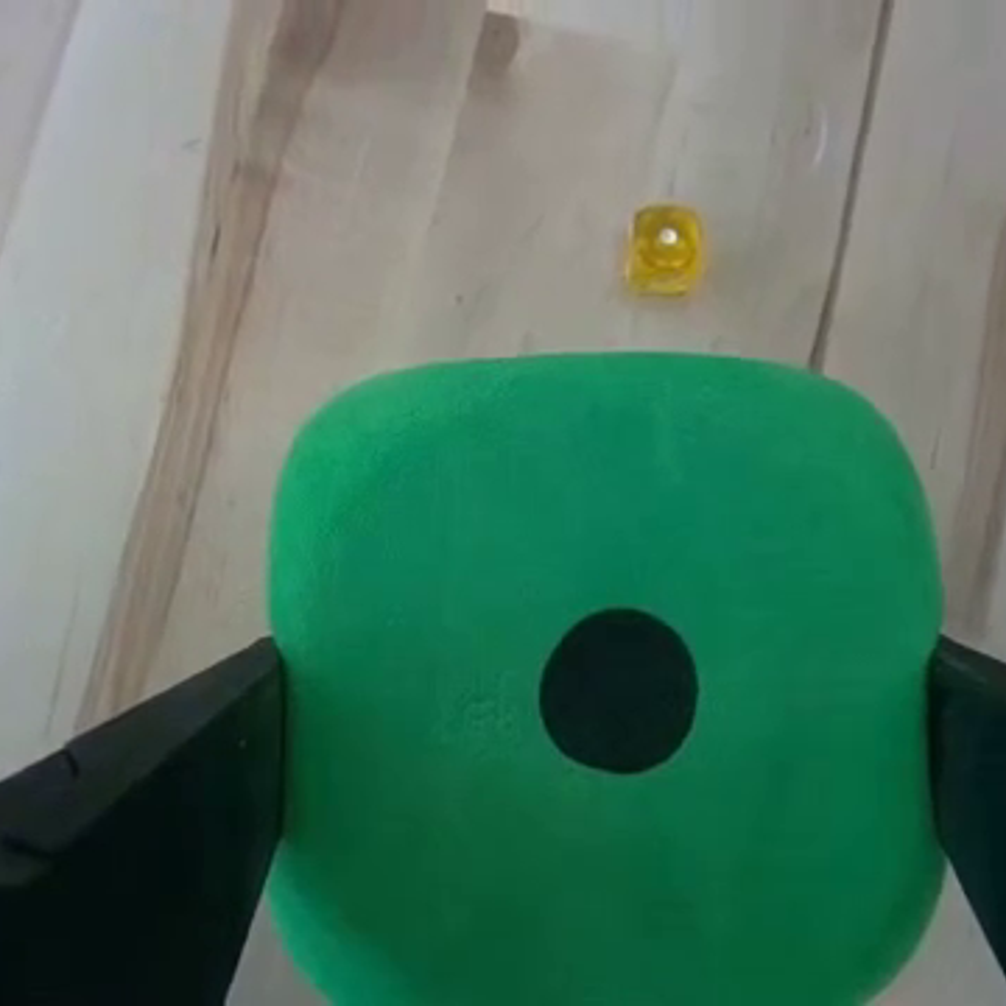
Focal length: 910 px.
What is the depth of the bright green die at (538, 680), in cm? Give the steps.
Real size: about 6.9 cm
Endpoints: (289, 680), (923, 680)
Apparent size = 923 - 289 = 634 px
Depth = focal length * real size / apparent size = 910 * 6.9 / 634 = 9.9 cm
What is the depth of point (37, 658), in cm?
18.2
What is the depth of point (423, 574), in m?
0.098
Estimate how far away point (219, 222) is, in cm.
19.2
